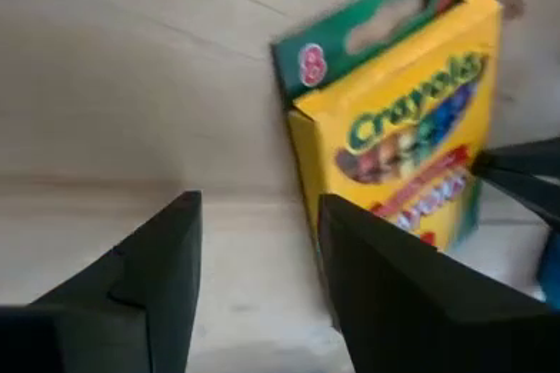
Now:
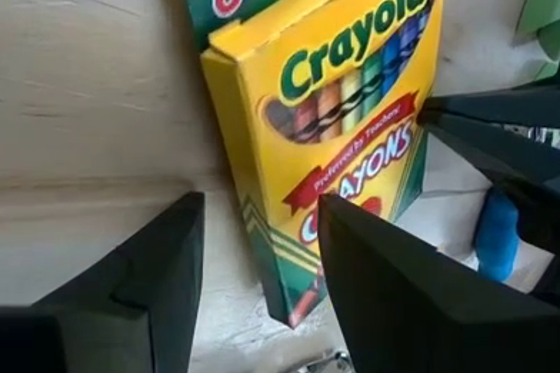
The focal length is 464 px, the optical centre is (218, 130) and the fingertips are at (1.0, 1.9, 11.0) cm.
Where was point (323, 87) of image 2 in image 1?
[384, 141]
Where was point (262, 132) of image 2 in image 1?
[331, 173]
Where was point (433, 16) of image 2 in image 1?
[484, 82]
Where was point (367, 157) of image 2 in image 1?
[424, 198]
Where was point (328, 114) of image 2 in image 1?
[388, 161]
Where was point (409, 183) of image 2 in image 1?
[464, 222]
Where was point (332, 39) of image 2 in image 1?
[392, 103]
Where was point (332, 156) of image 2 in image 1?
[390, 195]
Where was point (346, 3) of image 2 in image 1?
[404, 76]
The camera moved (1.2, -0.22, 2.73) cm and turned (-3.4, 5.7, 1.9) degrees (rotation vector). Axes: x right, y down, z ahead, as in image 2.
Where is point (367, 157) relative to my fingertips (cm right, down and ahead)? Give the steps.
Same point in image 1: (424, 198)
Lens distortion: small
With the camera's turn undone = (424, 198) rotated by (3.4, -5.7, -1.9) degrees = (371, 162)
Disparity in y = 162 - 157 = 5 px, too small to triangulate
Estimated depth ≈ 12.5 cm
Right of the camera = (x - centre x) × depth / focal length = (367 - 218) × 12.5 / 464 = 4.0 cm
Down from the camera = (y - centre y) × depth / focal length = (157 - 130) × 12.5 / 464 = 0.7 cm
Offset = (right, down, depth) - fingertips = (4.0, 0.7, 12.5) - (1.0, 1.9, 11.0) = (3.0, -1.2, 1.5) cm
Is that point where the fingertips would close? no
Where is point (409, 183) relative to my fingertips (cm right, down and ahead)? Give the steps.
Same point in image 1: (464, 222)
Lens distortion: small
With the camera's turn undone = (464, 222) rotated by (3.4, -5.7, -1.9) degrees = (408, 183)
Disparity in x = 408 - 409 = -1 px, too small to triangulate
Estimated depth ≈ 15.3 cm
Right of the camera = (x - centre x) × depth / focal length = (409 - 218) × 15.3 / 464 = 6.3 cm
Down from the camera = (y - centre y) × depth / focal length = (183 - 130) × 15.3 / 464 = 1.7 cm
Offset = (right, down, depth) - fingertips = (6.3, 1.7, 15.3) - (1.0, 1.9, 11.0) = (5.3, -0.2, 4.3) cm
Is that point where the fingertips would close? no
